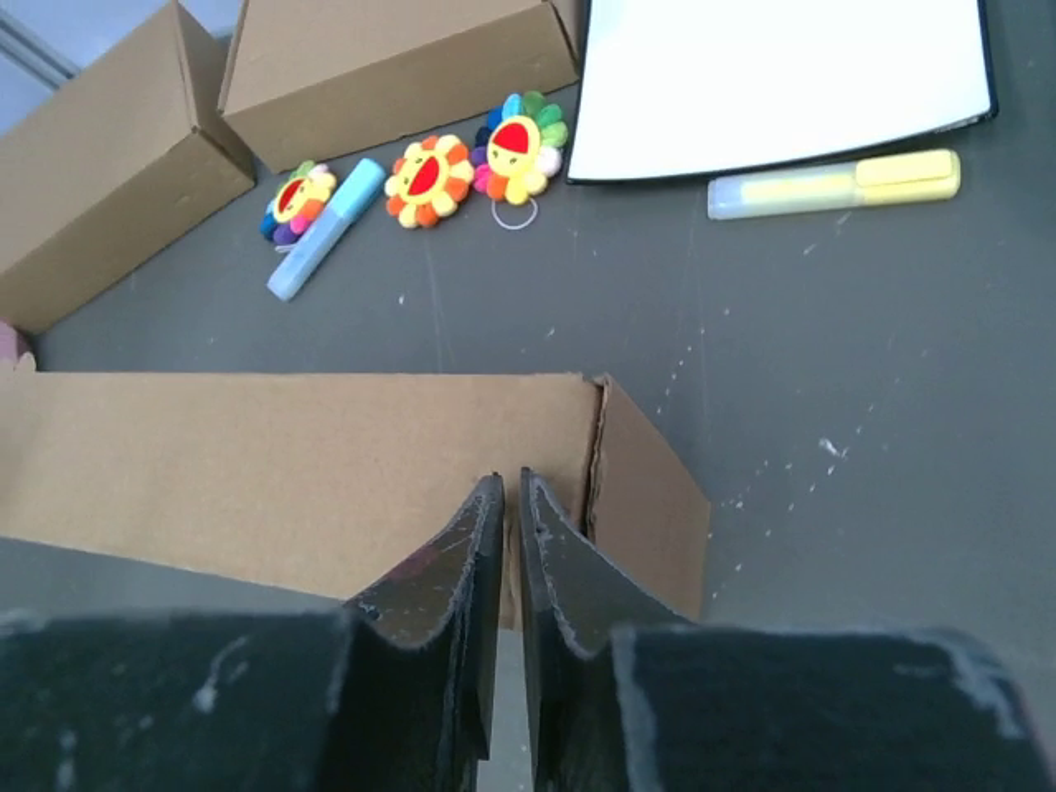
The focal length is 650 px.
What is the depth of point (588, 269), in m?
0.379
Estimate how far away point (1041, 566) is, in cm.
25.4
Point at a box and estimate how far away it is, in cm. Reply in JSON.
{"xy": [126, 157], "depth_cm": 50.1}
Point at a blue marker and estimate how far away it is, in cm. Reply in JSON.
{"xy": [360, 188], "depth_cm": 45.4}
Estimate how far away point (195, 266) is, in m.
0.523
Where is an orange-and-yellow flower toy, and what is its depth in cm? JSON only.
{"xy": [426, 185], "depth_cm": 42.6}
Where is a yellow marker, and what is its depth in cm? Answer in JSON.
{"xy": [926, 174], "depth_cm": 30.5}
